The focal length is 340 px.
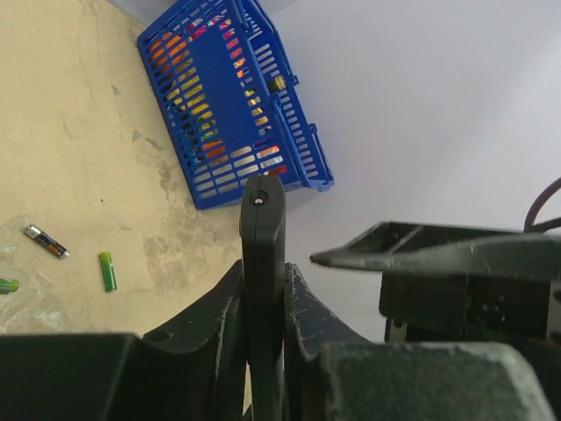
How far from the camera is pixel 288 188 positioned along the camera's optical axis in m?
0.599

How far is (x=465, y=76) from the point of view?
697 mm

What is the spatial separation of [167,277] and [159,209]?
0.337 feet

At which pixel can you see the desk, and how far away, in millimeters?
[70, 132], 396 millimeters

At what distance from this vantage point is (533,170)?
0.664 m

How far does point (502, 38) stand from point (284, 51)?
1.465 ft

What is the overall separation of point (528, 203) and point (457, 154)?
165 mm

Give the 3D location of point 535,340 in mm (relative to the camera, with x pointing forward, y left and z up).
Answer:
(166, -123, -63)

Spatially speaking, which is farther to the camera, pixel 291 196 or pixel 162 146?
pixel 291 196

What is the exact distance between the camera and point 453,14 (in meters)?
0.701

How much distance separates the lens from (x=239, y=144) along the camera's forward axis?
545 mm

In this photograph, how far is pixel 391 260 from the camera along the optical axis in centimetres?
15.8

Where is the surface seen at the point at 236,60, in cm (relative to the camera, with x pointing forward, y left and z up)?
(52.8, 7.7, 23.8)

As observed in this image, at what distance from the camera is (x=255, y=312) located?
10.6cm

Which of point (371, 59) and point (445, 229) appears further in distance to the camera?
point (371, 59)

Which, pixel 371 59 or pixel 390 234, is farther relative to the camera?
pixel 371 59

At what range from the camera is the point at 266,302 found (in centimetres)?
10.3

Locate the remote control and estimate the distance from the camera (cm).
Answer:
(263, 254), 9.3 cm

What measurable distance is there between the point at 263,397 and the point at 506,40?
0.815 m
